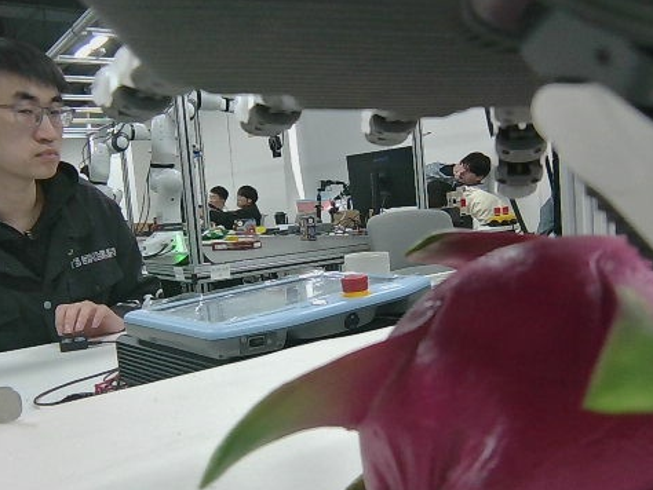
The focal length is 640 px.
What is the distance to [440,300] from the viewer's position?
0.390 ft

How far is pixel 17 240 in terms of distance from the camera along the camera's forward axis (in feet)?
3.760

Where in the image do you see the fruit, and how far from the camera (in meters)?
(548, 428), 0.099 meters

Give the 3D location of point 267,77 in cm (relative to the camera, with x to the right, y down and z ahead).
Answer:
(-0.9, -2.4, 9.4)

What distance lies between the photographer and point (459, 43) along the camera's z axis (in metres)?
0.086

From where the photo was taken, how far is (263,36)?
0.085m

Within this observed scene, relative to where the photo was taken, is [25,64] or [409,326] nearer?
[409,326]

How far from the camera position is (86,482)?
293 mm

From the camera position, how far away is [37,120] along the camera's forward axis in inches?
41.88

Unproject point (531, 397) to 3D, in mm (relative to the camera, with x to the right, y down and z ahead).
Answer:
(33, 25, 102)

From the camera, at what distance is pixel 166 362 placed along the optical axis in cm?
64.7

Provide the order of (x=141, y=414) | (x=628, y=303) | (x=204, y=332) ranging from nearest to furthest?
(x=628, y=303), (x=141, y=414), (x=204, y=332)

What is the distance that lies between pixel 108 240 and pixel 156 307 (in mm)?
638

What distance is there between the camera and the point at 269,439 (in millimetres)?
126

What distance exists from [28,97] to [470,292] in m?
1.090

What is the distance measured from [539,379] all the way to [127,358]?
675mm

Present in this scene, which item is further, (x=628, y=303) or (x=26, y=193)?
(x=26, y=193)

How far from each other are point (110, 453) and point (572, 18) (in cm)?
31.8
